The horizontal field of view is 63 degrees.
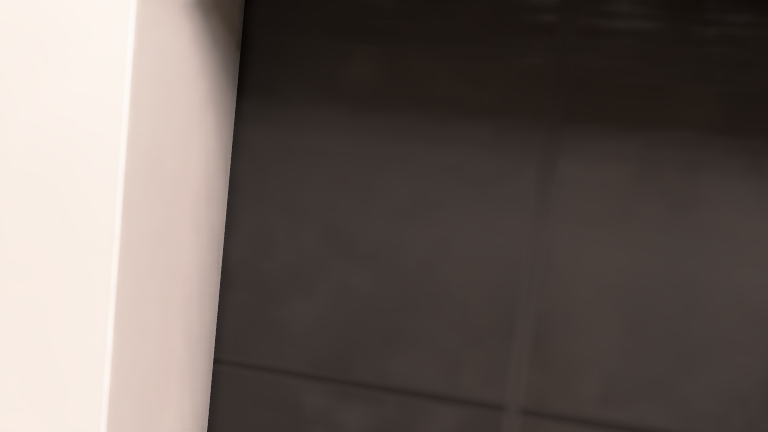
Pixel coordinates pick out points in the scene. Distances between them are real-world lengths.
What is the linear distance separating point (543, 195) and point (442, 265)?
0.060 m

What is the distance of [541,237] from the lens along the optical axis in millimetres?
304

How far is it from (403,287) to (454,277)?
2.6cm

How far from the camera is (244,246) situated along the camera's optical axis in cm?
32.7

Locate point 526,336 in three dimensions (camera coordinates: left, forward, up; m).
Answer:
(-0.071, 0.309, -0.060)

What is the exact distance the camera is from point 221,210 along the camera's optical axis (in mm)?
320

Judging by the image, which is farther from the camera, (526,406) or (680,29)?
(526,406)

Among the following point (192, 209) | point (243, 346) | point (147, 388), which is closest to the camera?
point (147, 388)

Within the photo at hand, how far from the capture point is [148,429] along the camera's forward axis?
0.888ft

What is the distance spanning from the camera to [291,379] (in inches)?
12.95

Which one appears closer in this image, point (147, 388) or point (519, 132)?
point (147, 388)

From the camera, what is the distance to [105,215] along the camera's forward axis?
0.228 meters

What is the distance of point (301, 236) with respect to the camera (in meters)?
0.322

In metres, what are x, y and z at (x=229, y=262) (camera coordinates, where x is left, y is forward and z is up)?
(0.082, 0.329, -0.025)

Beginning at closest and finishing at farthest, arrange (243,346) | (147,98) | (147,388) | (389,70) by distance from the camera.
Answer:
(147,98), (147,388), (389,70), (243,346)

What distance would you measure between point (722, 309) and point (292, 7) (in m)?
0.255

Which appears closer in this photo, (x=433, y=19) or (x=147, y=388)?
(x=147, y=388)

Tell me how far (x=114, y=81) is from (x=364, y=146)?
12.6 cm

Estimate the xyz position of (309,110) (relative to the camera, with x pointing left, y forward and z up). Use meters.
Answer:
(0.038, 0.316, 0.054)

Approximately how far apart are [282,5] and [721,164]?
8.86 inches

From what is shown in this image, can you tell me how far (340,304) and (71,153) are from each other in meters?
0.148

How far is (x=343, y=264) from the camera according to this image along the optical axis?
32.0cm

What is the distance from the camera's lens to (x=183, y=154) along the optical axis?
0.271m
